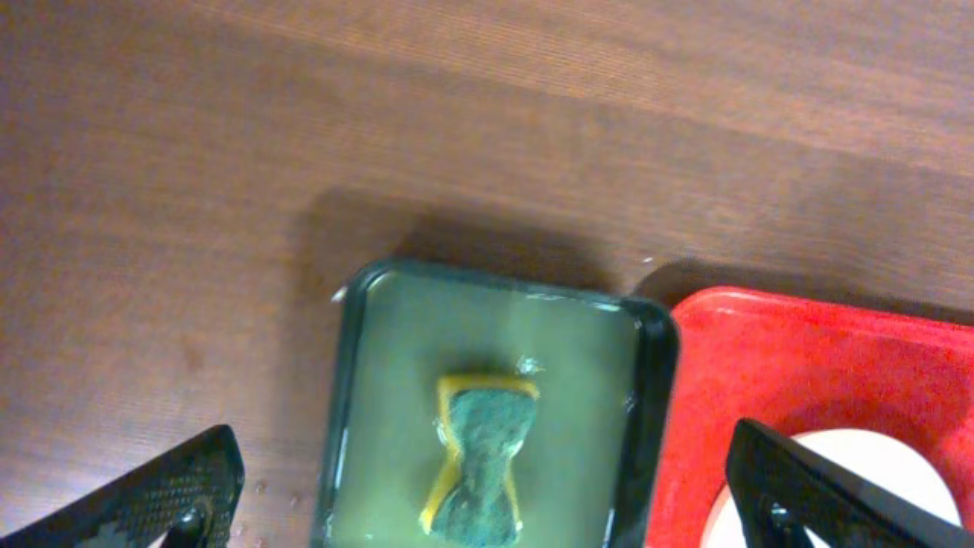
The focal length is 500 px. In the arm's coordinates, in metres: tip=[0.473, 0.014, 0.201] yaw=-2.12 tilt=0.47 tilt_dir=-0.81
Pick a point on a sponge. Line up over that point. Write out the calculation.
Sponge: pixel (472, 516)
Where the gripper would land: (443, 328)
Offset right in the image: about 0.016 m
Offset up in the image: about -0.105 m
Image right, in the arm's axes = (cos(yaw), sin(yaw)) = (cos(-2.12), sin(-2.12)) = (-0.522, -0.853)
Image up, in the arm's axes = (-sin(yaw), cos(yaw)) = (0.853, -0.522)
Move = offset right * image right + offset up * image up = 0.016 * (-0.522, -0.853) + (-0.105) * (0.853, -0.522) = (-0.098, 0.041) m
Goal = tip + move = (0.473, 0.014) + (-0.098, 0.041) = (0.375, 0.055) m
Length of the move = sqrt((-0.098)^2 + 0.041^2) = 0.106 m
Lined up before moving (within 0.02 m)? 0.106 >= 0.02, so no
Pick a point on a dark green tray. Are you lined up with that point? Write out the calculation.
Dark green tray: pixel (655, 366)
Where the gripper would land: (443, 328)
Offset right in the image: about 0.126 m
Offset up in the image: about -0.022 m
Image right, in the arm's axes = (cos(yaw), sin(yaw)) = (cos(-2.12), sin(-2.12)) = (-0.522, -0.853)
Image up, in the arm's axes = (-sin(yaw), cos(yaw)) = (0.853, -0.522)
Move = offset right * image right + offset up * image up = 0.126 * (-0.522, -0.853) + (-0.022) * (0.853, -0.522) = (-0.085, -0.096) m
Goal = tip + move = (0.473, 0.014) + (-0.085, -0.096) = (0.388, -0.082) m
Length of the move = sqrt((-0.085)^2 + (-0.096)^2) = 0.128 m
Lined up (within 0.02 m)? 0.128 >= 0.02, so no
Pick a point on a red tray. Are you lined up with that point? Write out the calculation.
Red tray: pixel (799, 364)
Where the gripper would land: (443, 328)
Offset right in the image: about 0.241 m
Offset up in the image: about -0.026 m
Image right, in the arm's axes = (cos(yaw), sin(yaw)) = (cos(-2.12), sin(-2.12)) = (-0.522, -0.853)
Image up, in the arm's axes = (-sin(yaw), cos(yaw)) = (0.853, -0.522)
Move = offset right * image right + offset up * image up = 0.241 * (-0.522, -0.853) + (-0.026) * (0.853, -0.522) = (-0.148, -0.192) m
Goal = tip + move = (0.473, 0.014) + (-0.148, -0.192) = (0.325, -0.178) m
Length of the move = sqrt((-0.148)^2 + (-0.192)^2) = 0.242 m
Lined up (within 0.02 m)? 0.242 >= 0.02, so no
